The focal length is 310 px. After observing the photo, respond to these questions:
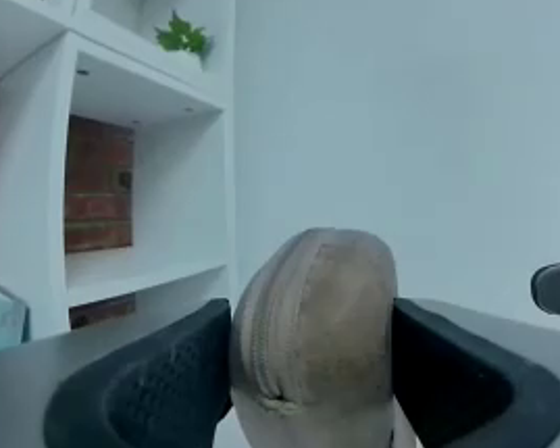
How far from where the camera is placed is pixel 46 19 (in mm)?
218

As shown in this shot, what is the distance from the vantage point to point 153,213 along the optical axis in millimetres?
563

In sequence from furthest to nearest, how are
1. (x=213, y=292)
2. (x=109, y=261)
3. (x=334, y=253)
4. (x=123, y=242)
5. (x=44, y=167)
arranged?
(x=123, y=242) > (x=213, y=292) > (x=109, y=261) > (x=44, y=167) > (x=334, y=253)

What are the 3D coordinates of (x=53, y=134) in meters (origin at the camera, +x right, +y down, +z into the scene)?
(-0.208, -0.071, 0.247)

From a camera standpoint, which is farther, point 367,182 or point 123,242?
point 123,242

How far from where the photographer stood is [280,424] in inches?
3.13

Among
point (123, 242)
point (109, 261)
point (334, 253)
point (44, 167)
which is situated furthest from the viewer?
point (123, 242)

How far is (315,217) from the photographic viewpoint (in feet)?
2.105

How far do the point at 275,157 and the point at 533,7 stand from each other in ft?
2.087

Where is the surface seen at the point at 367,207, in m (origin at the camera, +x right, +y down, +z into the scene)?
(0.168, -0.029, 0.596)

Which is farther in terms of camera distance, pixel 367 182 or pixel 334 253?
pixel 367 182

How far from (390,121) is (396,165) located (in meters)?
0.087

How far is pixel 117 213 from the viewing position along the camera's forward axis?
66.4cm

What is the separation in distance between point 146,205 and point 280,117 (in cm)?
32.9

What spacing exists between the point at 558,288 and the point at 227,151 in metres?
0.453

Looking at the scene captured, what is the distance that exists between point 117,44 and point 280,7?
509 mm

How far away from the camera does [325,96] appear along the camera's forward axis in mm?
610

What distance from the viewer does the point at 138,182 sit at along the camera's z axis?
576mm

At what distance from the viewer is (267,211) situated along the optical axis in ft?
2.249

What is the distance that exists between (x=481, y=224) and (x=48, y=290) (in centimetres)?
62.5

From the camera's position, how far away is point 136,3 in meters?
0.545

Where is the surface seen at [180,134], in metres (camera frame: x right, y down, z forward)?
(-0.176, -0.150, 0.520)

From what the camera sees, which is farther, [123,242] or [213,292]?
[123,242]
